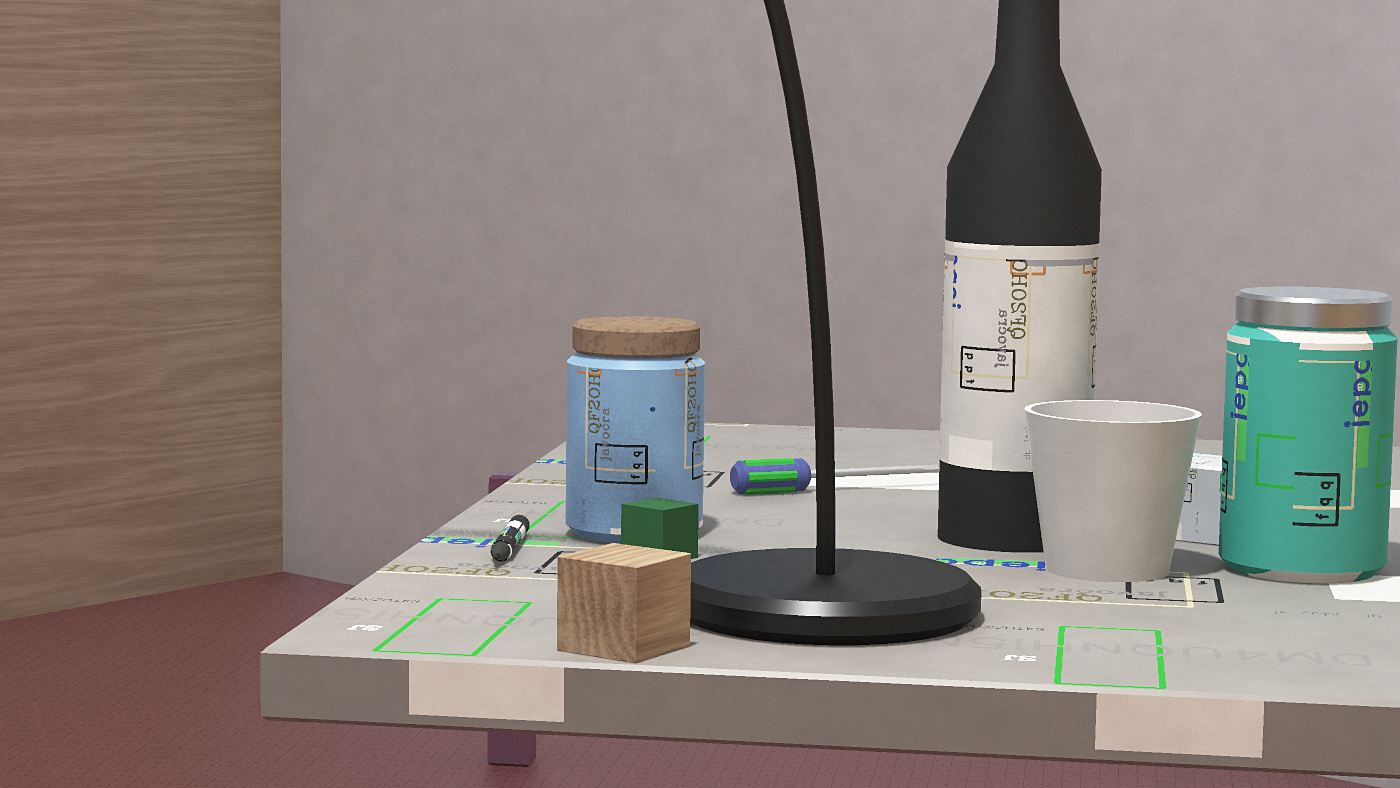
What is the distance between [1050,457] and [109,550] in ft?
12.111

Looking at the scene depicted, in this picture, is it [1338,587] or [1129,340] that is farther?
[1129,340]

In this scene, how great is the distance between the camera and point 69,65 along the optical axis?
4.580 metres

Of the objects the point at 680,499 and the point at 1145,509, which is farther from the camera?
the point at 680,499

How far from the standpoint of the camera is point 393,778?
3.615 metres

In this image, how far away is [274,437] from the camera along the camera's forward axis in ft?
16.422

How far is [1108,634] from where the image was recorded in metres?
1.137

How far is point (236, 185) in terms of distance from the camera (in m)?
4.882

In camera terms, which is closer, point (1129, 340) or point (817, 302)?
point (817, 302)

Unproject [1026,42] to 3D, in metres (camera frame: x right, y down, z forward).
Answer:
(0.159, -0.171, 1.317)

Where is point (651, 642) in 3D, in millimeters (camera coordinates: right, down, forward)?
(-19, 99, 1077)

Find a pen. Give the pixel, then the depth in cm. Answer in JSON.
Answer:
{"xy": [510, 538], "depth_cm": 129.0}

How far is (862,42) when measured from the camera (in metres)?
4.091

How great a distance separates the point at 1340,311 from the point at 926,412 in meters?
2.836

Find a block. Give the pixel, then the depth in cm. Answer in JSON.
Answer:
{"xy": [661, 525], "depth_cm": 127.6}

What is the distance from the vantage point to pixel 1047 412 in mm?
1297

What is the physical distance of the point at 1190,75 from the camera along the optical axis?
3.737 m

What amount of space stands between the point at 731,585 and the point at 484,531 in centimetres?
25.5

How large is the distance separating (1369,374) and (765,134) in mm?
3016
